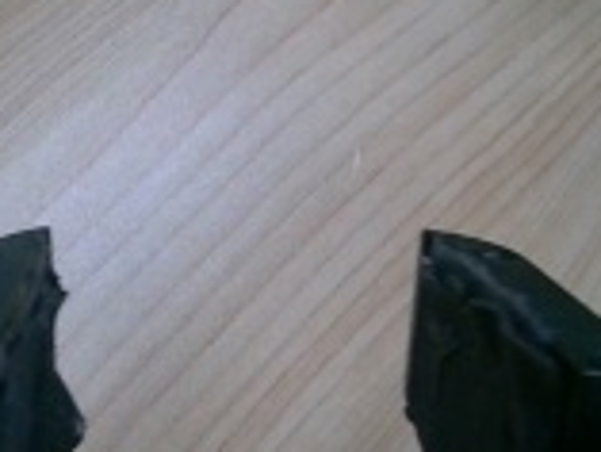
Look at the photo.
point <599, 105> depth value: 228 millimeters.
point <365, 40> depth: 210 millimeters.
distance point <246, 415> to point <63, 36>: 92 millimeters.
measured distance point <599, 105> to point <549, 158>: 25 millimeters.
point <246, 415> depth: 160 millimeters.
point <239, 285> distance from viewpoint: 170 millimeters.
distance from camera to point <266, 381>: 164 millimeters.
